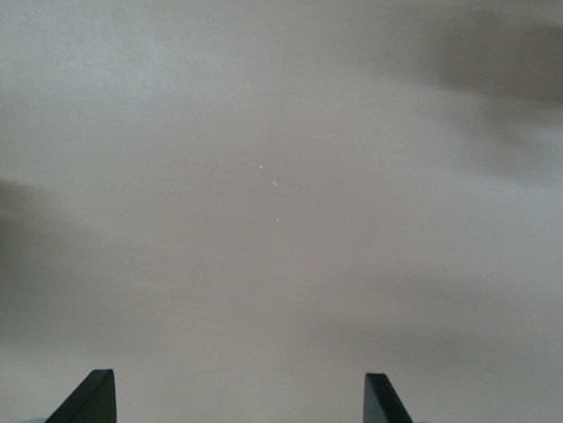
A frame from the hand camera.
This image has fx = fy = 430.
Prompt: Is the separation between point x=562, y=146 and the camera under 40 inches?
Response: Yes

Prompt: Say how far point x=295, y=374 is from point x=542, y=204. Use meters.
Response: 0.422 meters

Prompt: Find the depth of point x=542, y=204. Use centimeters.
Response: 58.4 centimeters

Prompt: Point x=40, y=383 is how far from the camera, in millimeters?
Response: 641 millimeters

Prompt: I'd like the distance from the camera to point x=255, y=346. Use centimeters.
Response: 62.4 centimeters

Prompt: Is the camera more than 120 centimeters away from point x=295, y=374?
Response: No

